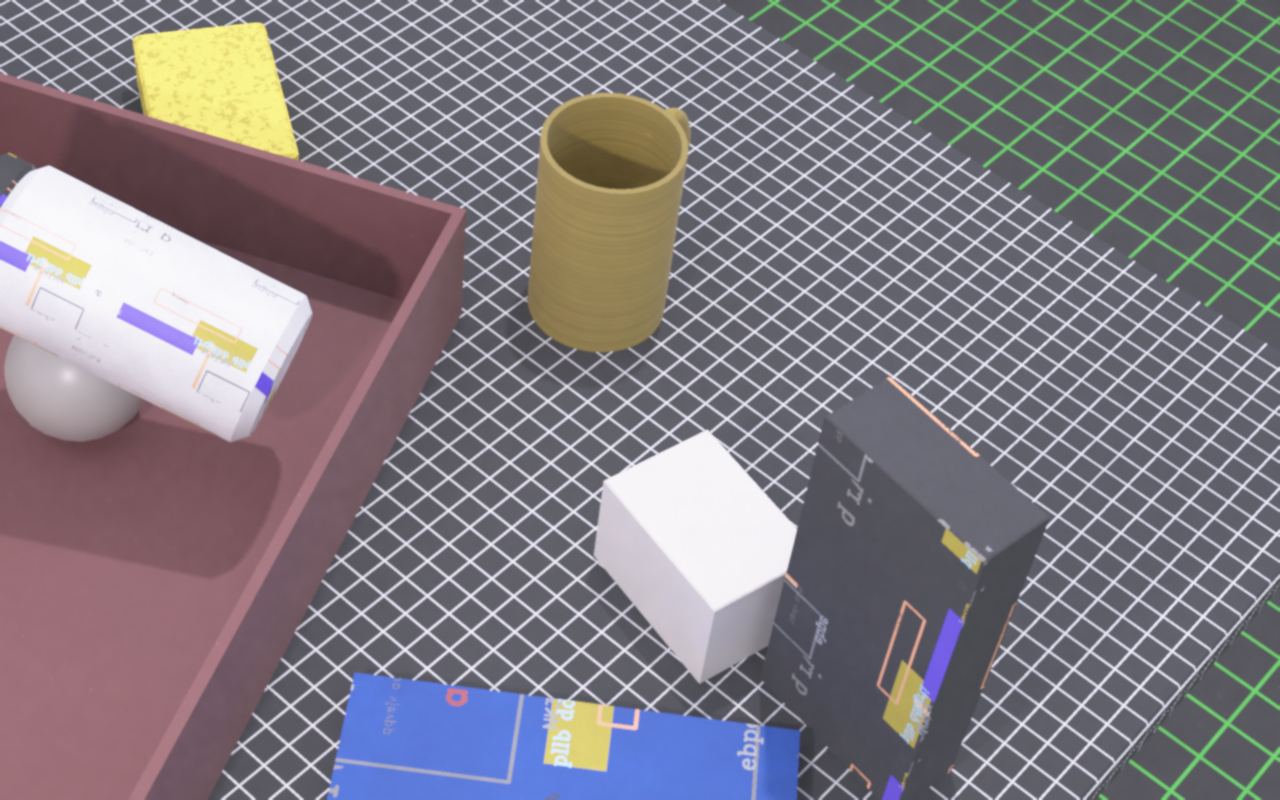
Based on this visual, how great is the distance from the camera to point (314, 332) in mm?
1086

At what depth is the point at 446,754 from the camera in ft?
3.02

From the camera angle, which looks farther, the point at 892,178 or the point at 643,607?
the point at 892,178

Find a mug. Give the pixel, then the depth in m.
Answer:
(604,231), 1.034 m

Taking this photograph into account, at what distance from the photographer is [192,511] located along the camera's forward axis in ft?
3.30

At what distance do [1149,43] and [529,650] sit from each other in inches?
71.62

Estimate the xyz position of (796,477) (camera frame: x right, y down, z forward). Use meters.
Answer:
(0.077, 0.038, 1.057)

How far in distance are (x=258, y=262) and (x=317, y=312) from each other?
0.154 ft

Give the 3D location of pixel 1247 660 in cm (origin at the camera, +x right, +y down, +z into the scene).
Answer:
(56.4, 24.2, 199.3)

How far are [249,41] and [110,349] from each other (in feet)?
0.98

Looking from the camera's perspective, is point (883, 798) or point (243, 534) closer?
point (883, 798)

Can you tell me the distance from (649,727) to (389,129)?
16.30 inches

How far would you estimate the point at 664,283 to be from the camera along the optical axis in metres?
1.09

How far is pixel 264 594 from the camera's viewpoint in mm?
903

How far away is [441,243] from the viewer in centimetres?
103.4

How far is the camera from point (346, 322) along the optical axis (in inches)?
43.00

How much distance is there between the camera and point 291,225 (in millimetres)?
1090

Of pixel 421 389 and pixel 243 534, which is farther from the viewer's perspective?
pixel 421 389
